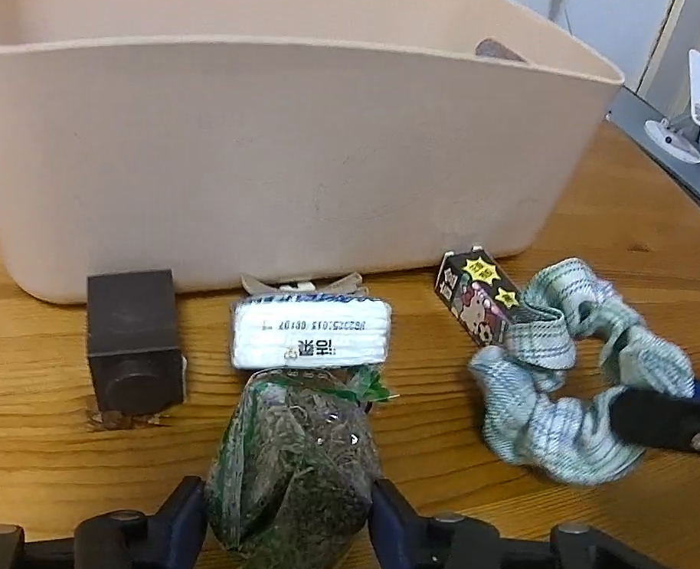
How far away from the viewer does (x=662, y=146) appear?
681 millimetres

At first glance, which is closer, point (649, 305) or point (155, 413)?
point (155, 413)

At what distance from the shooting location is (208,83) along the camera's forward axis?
0.527ft

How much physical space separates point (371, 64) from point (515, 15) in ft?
0.65

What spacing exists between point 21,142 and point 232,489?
123mm

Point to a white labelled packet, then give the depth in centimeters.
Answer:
[312,332], 15.8 centimeters

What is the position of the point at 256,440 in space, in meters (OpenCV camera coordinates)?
(-0.022, 0.038, 0.134)

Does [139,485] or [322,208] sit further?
[322,208]

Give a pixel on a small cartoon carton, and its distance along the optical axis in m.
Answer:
(479, 304), 0.247 m

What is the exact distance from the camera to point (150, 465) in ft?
0.58

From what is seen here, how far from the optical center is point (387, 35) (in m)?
0.38

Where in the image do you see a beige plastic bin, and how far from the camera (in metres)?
(273, 161), 0.191 metres

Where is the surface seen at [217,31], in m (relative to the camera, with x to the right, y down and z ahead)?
(-0.080, -0.164, 0.334)

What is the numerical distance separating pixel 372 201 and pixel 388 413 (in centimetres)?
8.2

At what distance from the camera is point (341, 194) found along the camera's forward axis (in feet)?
0.71

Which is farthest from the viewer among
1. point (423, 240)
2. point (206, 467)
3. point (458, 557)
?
point (423, 240)

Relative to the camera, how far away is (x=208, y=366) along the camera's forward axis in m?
0.21

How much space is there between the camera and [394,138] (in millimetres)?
202

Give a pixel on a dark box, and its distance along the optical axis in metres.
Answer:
[135, 343], 0.174 metres

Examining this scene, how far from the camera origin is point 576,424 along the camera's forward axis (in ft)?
0.62

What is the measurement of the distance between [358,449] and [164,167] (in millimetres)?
109
